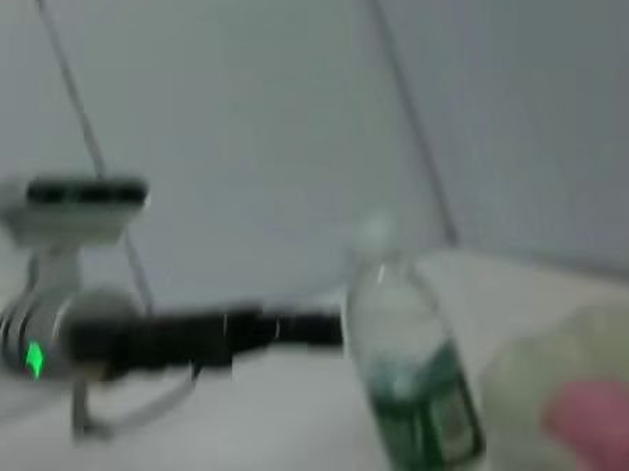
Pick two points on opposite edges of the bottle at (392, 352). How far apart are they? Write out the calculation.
Real size ~ 5.6 cm
Edge pixels: (356, 366), (450, 332)
Size in the image = sqrt((450 - 356)**2 + (366 - 332)**2) = 100 px
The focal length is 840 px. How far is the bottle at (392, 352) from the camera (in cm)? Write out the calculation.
Depth = focal length * real size / size in the image = 840 * 5.6 / 100 = 47.0 cm
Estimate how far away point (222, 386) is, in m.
0.781
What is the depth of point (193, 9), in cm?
90.4
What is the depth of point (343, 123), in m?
0.955
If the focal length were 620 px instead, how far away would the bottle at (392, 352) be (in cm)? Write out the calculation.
Depth = focal length * real size / size in the image = 620 * 5.6 / 100 = 34.7 cm
